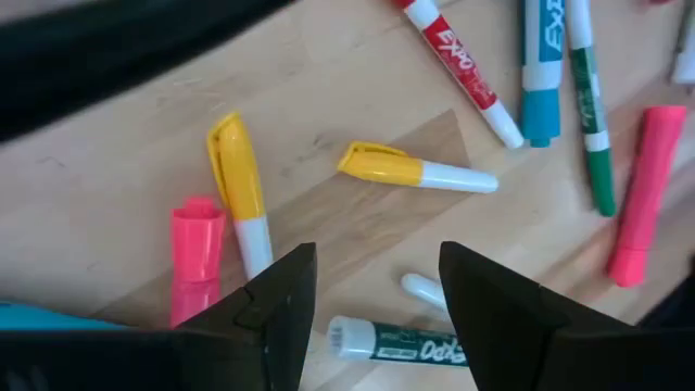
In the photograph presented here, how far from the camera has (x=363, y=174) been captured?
0.146m

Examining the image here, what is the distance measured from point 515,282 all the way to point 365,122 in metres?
0.095

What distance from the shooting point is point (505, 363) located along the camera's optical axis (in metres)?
0.072

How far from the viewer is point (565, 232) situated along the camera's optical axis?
0.718 feet

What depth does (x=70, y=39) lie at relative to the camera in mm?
107

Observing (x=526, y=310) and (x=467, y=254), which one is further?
(x=467, y=254)

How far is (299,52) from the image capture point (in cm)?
13.4

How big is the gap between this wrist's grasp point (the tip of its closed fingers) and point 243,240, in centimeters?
5.5

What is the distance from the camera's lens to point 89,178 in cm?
11.6

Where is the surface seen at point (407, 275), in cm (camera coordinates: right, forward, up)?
(2.9, 17.3, -3.7)

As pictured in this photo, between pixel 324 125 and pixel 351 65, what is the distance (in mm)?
27

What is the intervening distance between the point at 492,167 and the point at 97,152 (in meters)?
0.173

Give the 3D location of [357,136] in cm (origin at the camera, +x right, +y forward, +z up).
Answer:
(0.3, 15.1, 2.7)

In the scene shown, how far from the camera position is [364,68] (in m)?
0.145

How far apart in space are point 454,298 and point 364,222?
0.235 ft

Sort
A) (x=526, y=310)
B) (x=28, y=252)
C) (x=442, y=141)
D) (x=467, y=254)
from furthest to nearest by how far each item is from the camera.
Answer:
(x=442, y=141), (x=28, y=252), (x=467, y=254), (x=526, y=310)

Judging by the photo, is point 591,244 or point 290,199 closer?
point 290,199

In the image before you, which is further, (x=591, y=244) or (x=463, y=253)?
(x=591, y=244)

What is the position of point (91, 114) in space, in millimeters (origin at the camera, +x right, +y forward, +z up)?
(-84, 113, 27)

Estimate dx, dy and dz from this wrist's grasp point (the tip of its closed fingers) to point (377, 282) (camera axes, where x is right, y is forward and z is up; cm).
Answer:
(0.3, 6.2, -2.2)

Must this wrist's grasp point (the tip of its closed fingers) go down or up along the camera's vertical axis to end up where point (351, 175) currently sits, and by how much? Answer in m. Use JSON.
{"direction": "up", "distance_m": 0.029}

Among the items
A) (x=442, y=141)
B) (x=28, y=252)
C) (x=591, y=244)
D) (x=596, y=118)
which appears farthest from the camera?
(x=591, y=244)

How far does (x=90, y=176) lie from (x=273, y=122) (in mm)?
64

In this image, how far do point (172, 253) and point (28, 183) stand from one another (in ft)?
0.159

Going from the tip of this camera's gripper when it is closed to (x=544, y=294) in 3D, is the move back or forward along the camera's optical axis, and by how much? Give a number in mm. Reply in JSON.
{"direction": "back", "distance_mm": 39}

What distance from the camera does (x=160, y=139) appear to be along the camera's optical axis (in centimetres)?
12.2

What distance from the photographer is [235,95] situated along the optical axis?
0.128 meters
